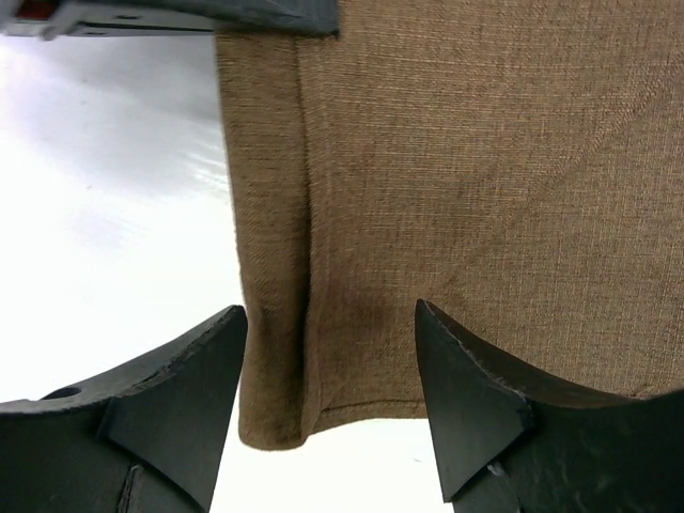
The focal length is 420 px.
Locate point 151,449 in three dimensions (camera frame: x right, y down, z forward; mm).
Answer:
(-36, 35, 77)

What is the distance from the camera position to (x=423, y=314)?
13.7 cm

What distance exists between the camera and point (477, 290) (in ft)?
0.625

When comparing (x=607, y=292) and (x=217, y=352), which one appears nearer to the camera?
(x=217, y=352)

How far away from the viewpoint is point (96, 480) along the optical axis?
63mm

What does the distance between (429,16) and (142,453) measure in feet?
0.566

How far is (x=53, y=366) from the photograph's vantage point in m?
0.200

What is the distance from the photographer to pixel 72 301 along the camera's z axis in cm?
19.3

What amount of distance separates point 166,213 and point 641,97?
0.206m

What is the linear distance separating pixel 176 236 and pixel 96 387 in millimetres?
115

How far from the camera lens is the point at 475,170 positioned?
0.178 meters

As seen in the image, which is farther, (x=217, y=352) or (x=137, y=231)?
(x=137, y=231)

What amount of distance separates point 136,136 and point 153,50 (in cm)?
3.5

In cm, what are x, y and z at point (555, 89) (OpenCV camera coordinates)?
(8.6, -7.0, 17.1)

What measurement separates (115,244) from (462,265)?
15.4cm

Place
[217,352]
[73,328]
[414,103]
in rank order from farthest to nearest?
[73,328]
[414,103]
[217,352]

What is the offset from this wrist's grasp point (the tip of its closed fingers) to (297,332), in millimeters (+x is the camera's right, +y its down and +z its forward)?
(-15, 13, 39)

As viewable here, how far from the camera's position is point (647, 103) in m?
0.172

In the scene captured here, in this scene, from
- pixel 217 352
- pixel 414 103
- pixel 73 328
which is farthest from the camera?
pixel 73 328

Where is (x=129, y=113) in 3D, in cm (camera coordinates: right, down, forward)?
(-8.9, -6.1, 17.4)

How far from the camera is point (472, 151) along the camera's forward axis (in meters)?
0.176

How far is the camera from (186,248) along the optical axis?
0.614 feet

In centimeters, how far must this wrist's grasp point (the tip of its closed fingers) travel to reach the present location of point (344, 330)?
4.7

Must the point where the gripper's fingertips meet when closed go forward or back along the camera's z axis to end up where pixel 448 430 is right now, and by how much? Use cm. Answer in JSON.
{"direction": "back", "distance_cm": 4.5}

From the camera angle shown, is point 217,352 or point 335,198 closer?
point 217,352

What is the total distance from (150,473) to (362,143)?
13.7 cm

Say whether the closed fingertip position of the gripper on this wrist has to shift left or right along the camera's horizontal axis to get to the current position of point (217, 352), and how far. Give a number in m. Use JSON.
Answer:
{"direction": "left", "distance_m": 0.029}
